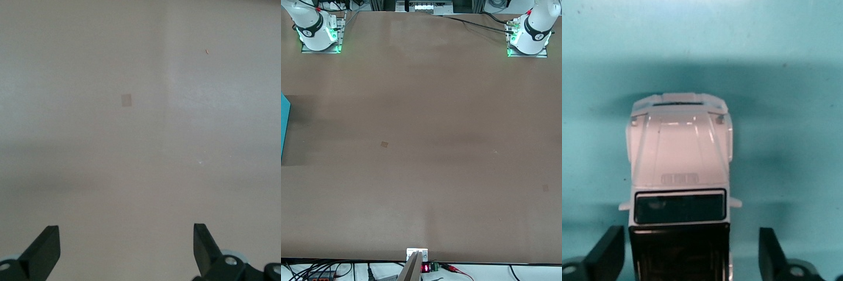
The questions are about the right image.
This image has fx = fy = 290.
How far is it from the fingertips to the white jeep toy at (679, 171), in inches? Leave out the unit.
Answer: 2.4
